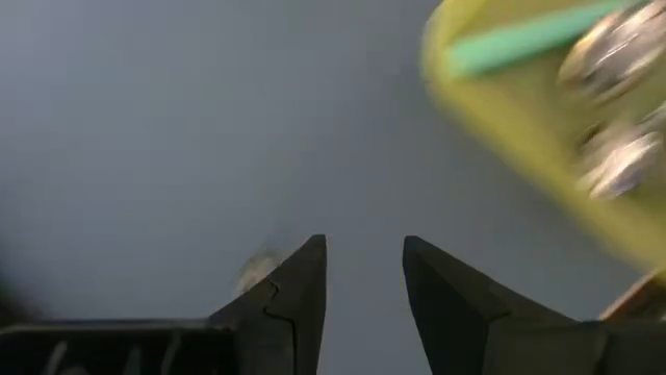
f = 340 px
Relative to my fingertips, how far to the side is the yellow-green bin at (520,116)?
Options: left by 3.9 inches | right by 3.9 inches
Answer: right by 3.9 inches
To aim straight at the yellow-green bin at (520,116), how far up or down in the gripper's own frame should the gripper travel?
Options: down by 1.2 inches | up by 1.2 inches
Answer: up by 1.2 inches
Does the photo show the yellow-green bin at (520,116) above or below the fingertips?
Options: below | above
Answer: above
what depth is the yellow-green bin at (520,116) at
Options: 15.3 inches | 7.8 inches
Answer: 7.8 inches
